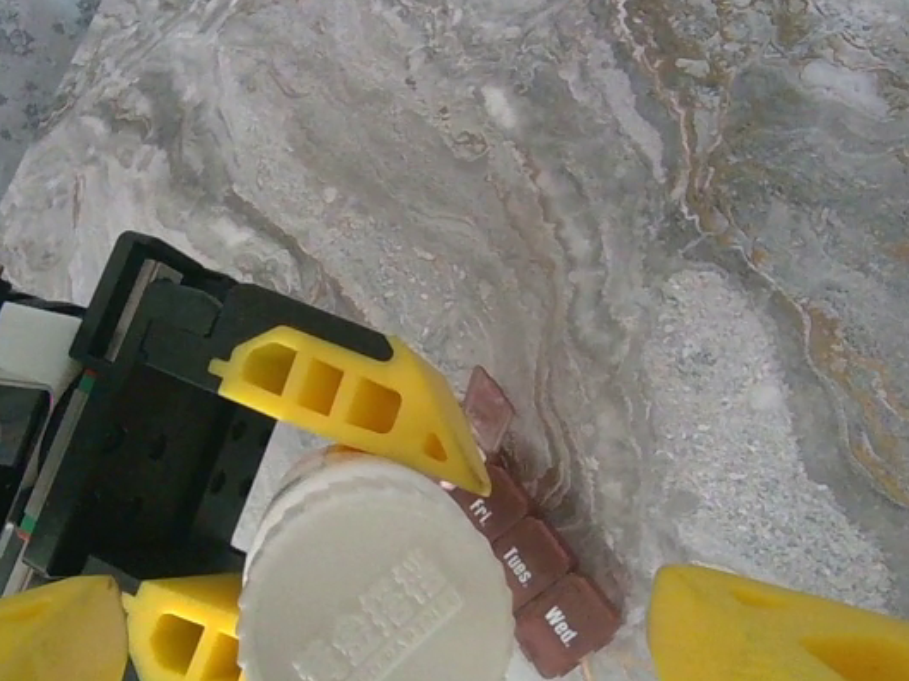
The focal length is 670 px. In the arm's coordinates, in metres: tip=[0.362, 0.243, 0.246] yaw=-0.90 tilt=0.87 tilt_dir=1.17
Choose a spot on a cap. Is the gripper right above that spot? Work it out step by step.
Cap: at (373, 623)
Spot straight below the gripper: (394, 601)
Error right in the image ≈ -0.003 m
Error up in the image ≈ -0.004 m
Image right, in the arm's axes = (cos(yaw), sin(yaw)) = (cos(-0.90), sin(-0.90)) = (0.622, -0.783)
Image up, in the arm's axes = (-sin(yaw), cos(yaw)) = (0.783, 0.622)
Move = error right × image right + error up × image up = -0.003 × (0.622, -0.783) + (-0.004) × (0.783, 0.622) = (-0.005, 0.000) m
Target = tip + move = (0.362, 0.243) + (-0.005, 0.000) = (0.357, 0.243) m
Length of the move = √((-0.005)² + 0.000²) = 0.005 m
Lined up (within 0.02 m)? 0.005 < 0.02, so yes
